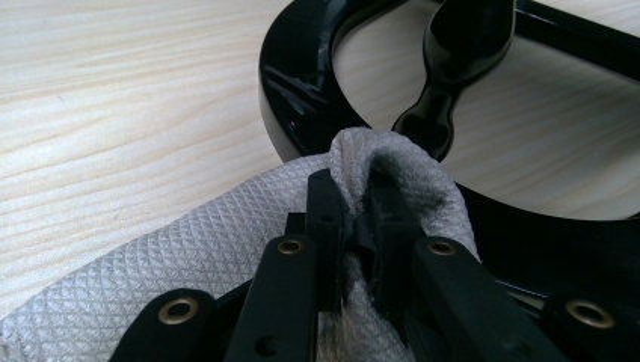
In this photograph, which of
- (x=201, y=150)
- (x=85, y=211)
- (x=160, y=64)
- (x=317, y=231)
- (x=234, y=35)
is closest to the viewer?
(x=317, y=231)

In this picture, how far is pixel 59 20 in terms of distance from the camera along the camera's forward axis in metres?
0.201

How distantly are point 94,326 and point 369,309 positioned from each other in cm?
6.7

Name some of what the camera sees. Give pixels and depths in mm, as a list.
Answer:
- grey cloth (187, 249): 93 mm

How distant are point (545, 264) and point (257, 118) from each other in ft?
0.426

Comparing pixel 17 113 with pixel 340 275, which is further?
pixel 17 113

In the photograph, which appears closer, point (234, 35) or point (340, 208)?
point (340, 208)

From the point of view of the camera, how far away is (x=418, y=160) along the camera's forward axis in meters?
0.101

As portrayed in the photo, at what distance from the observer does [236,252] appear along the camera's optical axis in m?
0.095

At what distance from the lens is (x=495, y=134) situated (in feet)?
0.543

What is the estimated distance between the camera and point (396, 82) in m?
0.186

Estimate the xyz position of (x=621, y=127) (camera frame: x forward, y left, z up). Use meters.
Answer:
(0.177, -0.164, 0.029)

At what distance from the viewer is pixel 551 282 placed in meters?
0.096

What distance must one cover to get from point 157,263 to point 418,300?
69 mm

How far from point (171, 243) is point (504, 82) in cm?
19.9

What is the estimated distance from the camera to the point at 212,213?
10.0 centimetres

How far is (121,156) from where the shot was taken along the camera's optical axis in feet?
0.462

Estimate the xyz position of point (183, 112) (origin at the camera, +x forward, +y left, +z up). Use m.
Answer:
(0.160, 0.067, 0.034)
